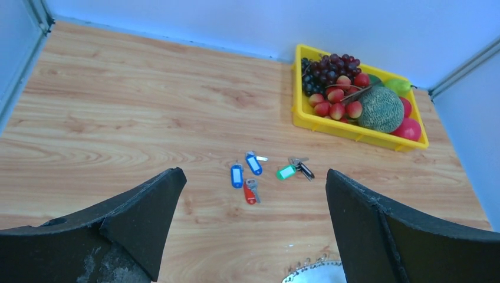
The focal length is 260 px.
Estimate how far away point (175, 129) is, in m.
0.54
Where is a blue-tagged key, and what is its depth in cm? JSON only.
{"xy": [236, 169], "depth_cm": 52.7}
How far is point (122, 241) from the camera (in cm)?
8.4
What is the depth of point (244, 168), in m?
0.54
